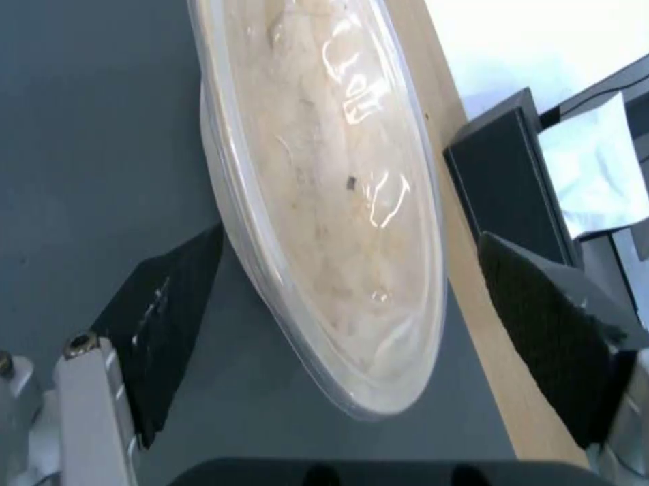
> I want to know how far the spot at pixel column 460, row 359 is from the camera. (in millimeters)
327 millimeters
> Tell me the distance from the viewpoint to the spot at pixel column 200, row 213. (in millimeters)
167 millimeters
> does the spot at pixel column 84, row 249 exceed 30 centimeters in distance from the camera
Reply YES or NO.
NO
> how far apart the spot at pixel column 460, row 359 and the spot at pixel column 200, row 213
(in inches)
10.7 inches
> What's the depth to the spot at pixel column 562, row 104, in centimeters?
46.5 centimeters
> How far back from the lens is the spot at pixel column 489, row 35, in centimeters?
49.6 centimeters
